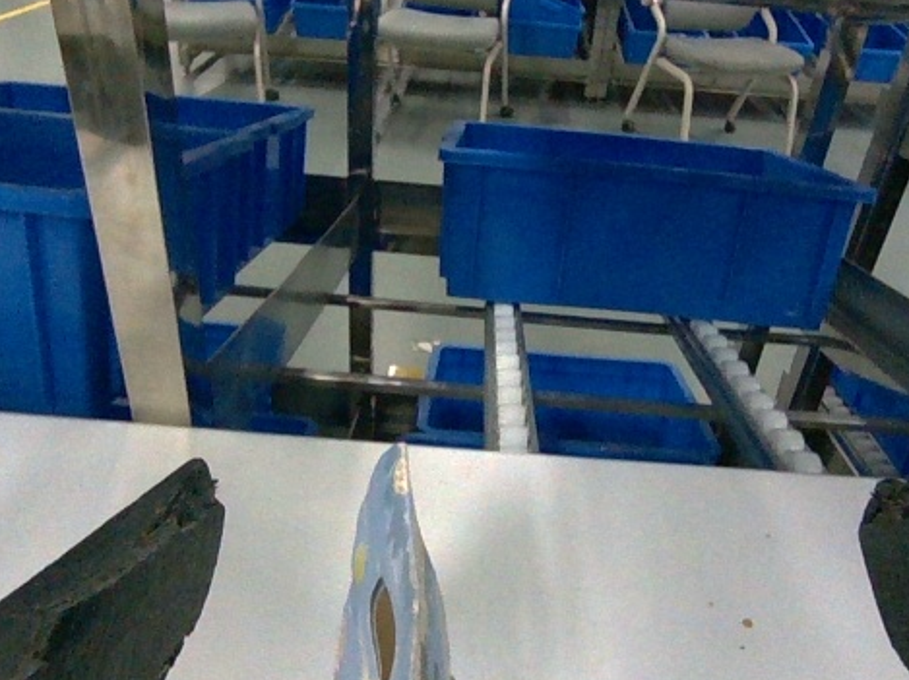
Query: Determine the axial distance between the fingertips and the bag at pixel [392, 644]. Measure in cm.
Result: 5.8
Query: How should I move — left/right, up/down — so the gripper aims at the bag at pixel [392, 644], in cm? Use signs: + is right and down.
Result: (-3.2, 10.9)
